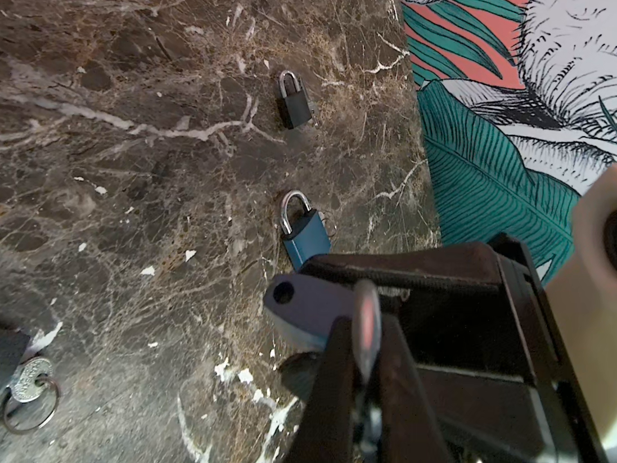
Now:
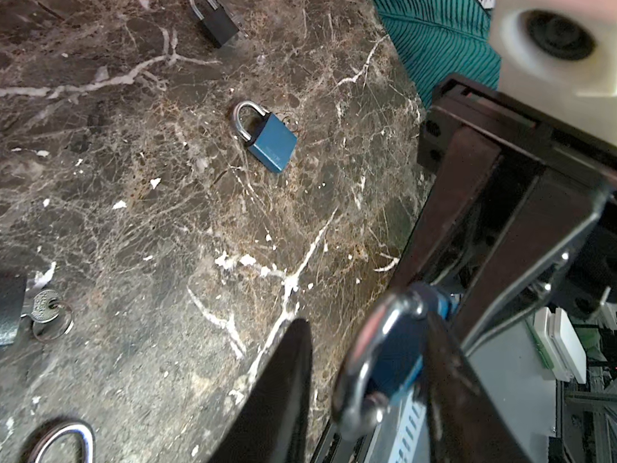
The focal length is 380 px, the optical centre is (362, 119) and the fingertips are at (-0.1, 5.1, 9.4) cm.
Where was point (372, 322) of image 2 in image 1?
out of view
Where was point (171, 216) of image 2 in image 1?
[191, 299]
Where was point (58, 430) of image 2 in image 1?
out of view
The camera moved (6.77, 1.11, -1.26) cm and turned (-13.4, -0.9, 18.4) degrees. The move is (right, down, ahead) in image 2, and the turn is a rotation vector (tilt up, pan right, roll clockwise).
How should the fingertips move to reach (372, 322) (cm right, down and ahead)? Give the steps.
In image 1: out of view, so can't triangulate
Depth by eye ≈ 8.3 cm
Right of the camera ≈ 0.2 cm
Down from the camera ≈ 4.2 cm
From the fingertips = (right, down, depth) - fingertips = (0.2, 4.2, 8.3) - (-0.1, 5.1, 9.4) = (0.3, -0.9, -1.1) cm
Between the fingers? maybe
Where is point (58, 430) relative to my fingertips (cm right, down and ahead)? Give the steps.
In image 1: out of view, so can't triangulate
Depth by eye ≈ 20.4 cm
Right of the camera ≈ -16.4 cm
Down from the camera ≈ 15.7 cm
From the fingertips = (right, down, depth) - fingertips = (-16.4, 15.7, 20.4) - (-0.1, 5.1, 9.4) = (-16.3, 10.6, 11.0) cm
Between the fingers? no
